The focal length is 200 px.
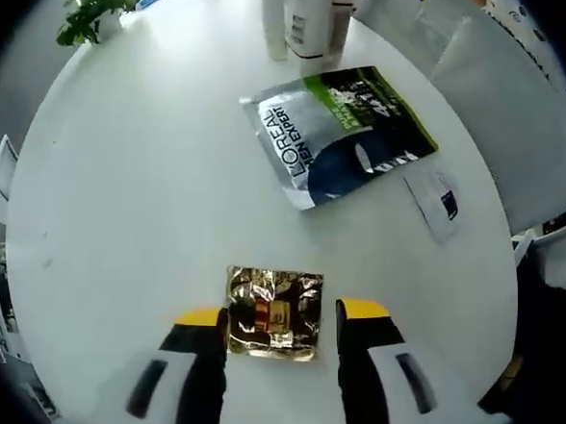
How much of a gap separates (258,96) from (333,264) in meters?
0.15

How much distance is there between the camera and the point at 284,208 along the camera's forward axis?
13.8cm

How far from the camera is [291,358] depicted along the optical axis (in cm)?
11.3

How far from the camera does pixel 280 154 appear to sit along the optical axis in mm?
146

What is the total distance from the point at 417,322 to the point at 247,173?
0.575 feet

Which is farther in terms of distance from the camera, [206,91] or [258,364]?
[206,91]

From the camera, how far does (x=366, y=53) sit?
18.5 cm

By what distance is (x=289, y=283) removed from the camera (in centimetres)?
12.6

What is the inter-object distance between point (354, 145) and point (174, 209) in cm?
14.7

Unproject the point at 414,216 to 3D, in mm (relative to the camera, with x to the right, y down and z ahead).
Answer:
(102, 4, 135)

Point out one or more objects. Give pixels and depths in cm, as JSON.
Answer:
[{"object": "tabletop", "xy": [122, 172], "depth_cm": 14.9}, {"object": "green pouch", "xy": [338, 135], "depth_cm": 14.7}, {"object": "gold foil sachet", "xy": [275, 311], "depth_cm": 12.2}]

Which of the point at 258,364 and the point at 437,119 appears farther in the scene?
the point at 437,119

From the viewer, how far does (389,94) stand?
16.3 centimetres

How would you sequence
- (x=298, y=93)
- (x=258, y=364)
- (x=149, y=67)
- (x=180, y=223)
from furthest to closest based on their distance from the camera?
1. (x=149, y=67)
2. (x=298, y=93)
3. (x=180, y=223)
4. (x=258, y=364)

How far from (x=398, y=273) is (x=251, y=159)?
0.453 ft

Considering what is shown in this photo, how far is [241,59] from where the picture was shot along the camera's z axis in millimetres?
181

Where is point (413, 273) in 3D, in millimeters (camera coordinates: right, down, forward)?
(98, 46, 124)

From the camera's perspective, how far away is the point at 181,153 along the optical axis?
15.1 cm
